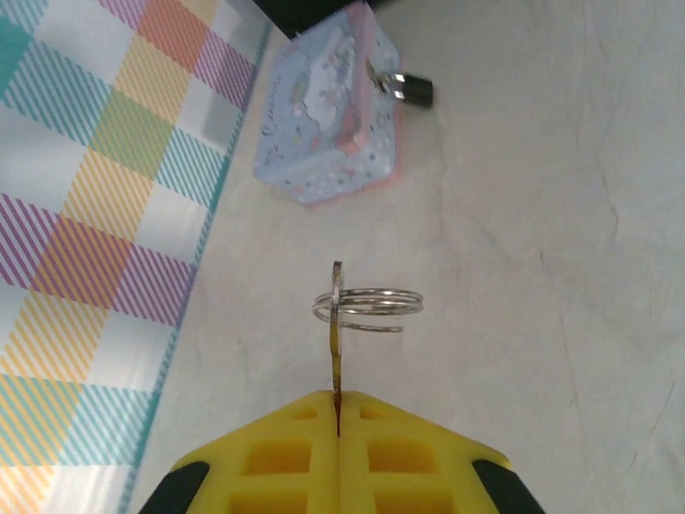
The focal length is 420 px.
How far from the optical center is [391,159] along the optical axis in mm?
397

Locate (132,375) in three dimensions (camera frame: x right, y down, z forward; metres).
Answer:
(-0.256, 0.147, 0.523)

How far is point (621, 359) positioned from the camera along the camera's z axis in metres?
0.250

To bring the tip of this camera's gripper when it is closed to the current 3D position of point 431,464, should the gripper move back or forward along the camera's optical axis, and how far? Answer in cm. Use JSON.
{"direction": "back", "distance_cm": 2.5}

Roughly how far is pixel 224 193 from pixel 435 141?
1.045ft

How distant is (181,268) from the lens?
1.904ft

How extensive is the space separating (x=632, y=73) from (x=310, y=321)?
328 mm

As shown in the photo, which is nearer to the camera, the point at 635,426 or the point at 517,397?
the point at 635,426

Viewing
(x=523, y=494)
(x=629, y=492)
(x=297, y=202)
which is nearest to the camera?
(x=523, y=494)

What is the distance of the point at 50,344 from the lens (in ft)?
1.502

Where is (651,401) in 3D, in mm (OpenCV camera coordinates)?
(178, 81, 235)

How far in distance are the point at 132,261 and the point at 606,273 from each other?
1.657 feet

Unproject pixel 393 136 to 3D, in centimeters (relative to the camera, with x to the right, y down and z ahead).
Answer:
(5.6, -11.9, 41.0)

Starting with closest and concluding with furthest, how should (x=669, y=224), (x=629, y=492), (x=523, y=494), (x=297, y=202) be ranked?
(x=523, y=494), (x=629, y=492), (x=669, y=224), (x=297, y=202)

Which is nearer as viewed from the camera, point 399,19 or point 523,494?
point 523,494

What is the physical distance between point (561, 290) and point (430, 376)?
0.363ft

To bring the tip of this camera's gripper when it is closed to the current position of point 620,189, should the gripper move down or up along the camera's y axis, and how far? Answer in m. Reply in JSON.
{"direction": "up", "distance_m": 0.082}

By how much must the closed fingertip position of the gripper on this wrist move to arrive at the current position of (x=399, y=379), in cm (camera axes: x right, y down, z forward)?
(4.9, 6.0, 23.9)

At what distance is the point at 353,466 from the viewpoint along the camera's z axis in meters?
0.062

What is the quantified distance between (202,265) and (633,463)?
486 mm

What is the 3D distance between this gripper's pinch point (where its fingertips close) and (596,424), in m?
0.225

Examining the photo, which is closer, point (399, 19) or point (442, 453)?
point (442, 453)

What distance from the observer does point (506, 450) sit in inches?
10.61

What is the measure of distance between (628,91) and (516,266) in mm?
150

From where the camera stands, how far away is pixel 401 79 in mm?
405

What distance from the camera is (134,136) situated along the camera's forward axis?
21.20 inches

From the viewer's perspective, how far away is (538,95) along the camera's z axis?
34.4 centimetres
